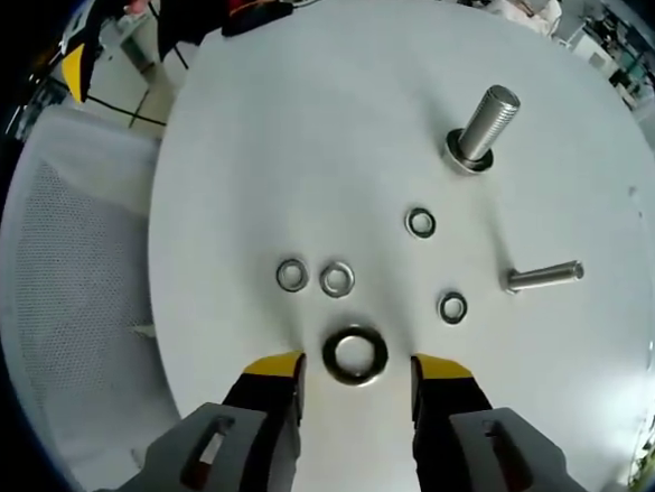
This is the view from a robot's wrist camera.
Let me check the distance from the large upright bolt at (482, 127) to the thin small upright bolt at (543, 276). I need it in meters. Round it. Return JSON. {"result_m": 0.09}
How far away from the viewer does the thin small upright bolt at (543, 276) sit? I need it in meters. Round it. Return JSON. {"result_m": 0.08}
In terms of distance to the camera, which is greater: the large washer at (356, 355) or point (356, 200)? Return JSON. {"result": "point (356, 200)"}
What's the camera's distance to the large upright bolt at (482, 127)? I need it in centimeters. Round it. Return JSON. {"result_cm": 10}
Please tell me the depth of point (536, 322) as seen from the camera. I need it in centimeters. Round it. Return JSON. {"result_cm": 11}
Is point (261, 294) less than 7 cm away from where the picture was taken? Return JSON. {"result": false}
